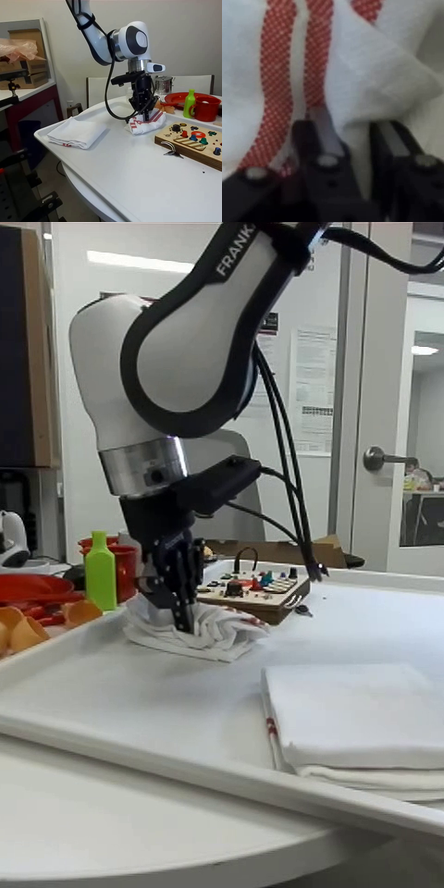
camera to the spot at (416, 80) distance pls Around 15.0cm
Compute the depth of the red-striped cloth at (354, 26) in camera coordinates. Around 14.5cm
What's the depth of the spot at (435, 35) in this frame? Around 15.6cm
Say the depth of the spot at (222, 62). Around 16.1cm
